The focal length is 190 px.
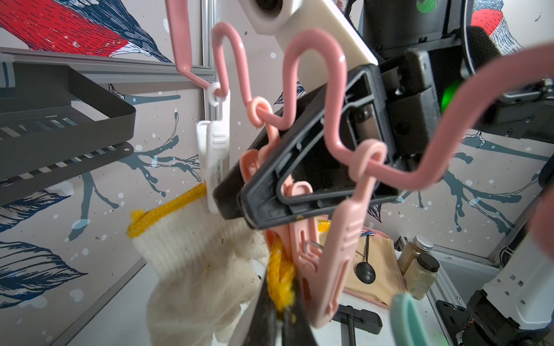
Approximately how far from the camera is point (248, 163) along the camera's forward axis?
3.71 inches

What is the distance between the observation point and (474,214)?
0.607 metres

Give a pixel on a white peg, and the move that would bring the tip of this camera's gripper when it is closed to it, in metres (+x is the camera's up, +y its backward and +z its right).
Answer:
[215, 149], offset (0.060, -0.011, -0.033)

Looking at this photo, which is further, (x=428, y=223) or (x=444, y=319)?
(x=428, y=223)

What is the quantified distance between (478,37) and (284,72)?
16.9cm

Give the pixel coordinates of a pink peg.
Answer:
[251,161]

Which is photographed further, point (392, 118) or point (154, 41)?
point (154, 41)

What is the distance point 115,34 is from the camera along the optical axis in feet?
1.206

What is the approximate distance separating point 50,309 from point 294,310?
0.534 m

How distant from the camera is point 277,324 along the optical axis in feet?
0.213

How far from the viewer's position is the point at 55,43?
0.967 ft

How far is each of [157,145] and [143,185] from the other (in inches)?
4.23

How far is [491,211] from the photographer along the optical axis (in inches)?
23.31

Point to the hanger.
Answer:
[334, 99]

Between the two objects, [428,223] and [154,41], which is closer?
[154,41]

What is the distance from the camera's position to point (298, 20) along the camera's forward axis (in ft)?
0.364

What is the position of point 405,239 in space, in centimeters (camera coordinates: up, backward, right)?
(-23.3, -68.2, 45.6)

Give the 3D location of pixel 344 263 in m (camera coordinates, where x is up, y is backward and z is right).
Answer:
(-0.034, -0.075, 0.026)

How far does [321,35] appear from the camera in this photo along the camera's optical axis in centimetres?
6.4

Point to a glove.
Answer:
[195, 264]

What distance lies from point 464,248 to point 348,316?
1.740ft
